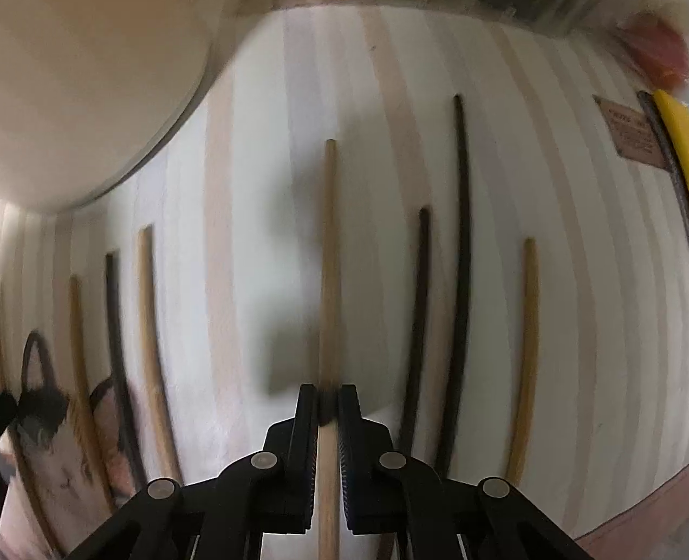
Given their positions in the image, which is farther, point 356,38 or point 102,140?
point 356,38

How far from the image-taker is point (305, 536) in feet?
0.410

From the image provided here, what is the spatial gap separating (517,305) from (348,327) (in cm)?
8.2

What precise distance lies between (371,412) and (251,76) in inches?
7.18

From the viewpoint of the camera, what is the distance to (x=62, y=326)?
133 mm

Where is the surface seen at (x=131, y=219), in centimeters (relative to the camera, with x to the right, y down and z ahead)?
(-10.6, -3.3, 14.2)

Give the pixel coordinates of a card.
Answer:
(632,128)

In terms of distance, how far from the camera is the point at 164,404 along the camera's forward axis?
13.1 centimetres

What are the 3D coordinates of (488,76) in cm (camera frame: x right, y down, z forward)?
(8.8, -12.5, 16.2)

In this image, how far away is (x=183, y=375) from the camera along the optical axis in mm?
134

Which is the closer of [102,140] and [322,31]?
[102,140]

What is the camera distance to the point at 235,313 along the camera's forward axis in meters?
0.139

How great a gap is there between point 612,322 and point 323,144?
0.605 ft

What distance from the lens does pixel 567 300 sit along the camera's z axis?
0.477ft

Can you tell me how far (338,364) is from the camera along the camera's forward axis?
0.137 metres

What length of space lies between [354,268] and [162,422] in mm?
115

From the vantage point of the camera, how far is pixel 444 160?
0.152 m
